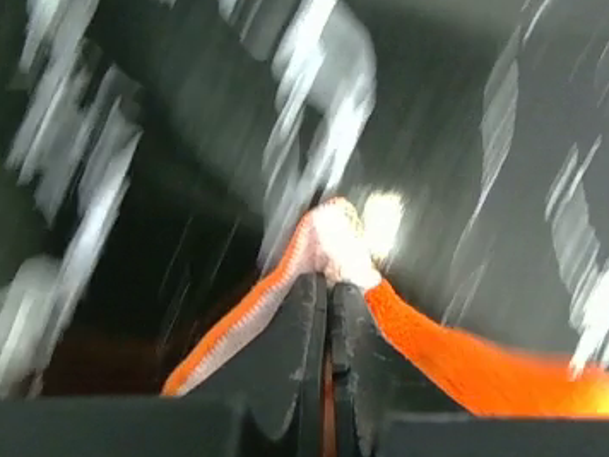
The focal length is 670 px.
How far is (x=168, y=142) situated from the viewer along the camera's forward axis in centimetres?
13.1

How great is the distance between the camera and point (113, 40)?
0.400 ft

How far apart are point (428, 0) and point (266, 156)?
5.0 cm

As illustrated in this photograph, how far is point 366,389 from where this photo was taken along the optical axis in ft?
0.275

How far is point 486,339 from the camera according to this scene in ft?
0.587

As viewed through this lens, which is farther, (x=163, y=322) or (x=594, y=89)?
(x=594, y=89)

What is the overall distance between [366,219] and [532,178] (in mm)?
49

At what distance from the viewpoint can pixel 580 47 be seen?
6.46 inches

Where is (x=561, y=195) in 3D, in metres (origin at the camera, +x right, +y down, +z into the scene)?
(0.069, -0.009, 0.175)

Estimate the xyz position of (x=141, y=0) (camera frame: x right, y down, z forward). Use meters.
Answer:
(-0.030, -0.042, 0.122)

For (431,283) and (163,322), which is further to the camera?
(431,283)

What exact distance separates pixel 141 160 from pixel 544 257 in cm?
11.1

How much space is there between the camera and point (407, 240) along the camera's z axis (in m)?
0.160

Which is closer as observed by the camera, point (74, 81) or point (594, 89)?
point (74, 81)

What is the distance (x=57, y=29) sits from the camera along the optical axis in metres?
0.118

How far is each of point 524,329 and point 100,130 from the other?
12.4cm

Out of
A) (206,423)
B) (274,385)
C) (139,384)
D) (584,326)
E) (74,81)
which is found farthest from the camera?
(584,326)

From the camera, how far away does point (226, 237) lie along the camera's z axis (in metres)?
0.141

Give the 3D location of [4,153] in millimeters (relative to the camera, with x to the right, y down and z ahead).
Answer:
(-53, -13, 120)

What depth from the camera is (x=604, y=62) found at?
0.553 ft

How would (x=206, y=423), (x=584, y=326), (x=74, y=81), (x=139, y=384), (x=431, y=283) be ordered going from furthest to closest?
(x=584, y=326) → (x=431, y=283) → (x=139, y=384) → (x=74, y=81) → (x=206, y=423)

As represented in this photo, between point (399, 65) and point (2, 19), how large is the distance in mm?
79

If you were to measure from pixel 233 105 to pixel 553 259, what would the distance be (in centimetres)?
10.0
